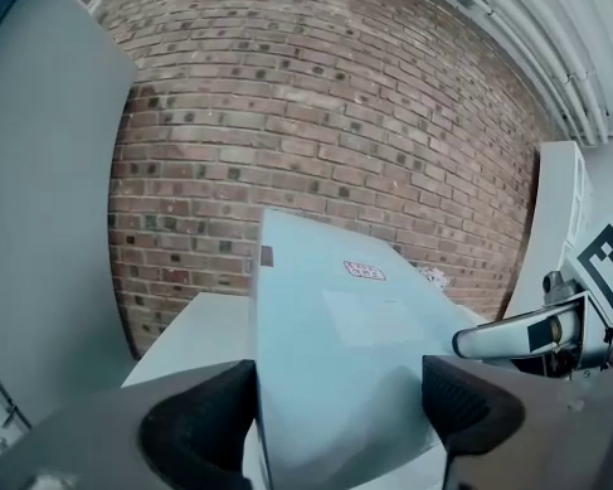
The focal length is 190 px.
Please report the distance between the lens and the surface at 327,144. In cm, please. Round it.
The surface at 327,144 sits about 59 centimeters away.
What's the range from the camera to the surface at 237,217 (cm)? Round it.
60 centimeters, roughly.
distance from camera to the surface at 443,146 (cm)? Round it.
Around 64 centimeters.
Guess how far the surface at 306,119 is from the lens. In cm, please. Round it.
Approximately 57 centimeters.
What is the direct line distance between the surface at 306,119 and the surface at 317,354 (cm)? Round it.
I get 67 centimeters.
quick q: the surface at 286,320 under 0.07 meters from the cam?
no
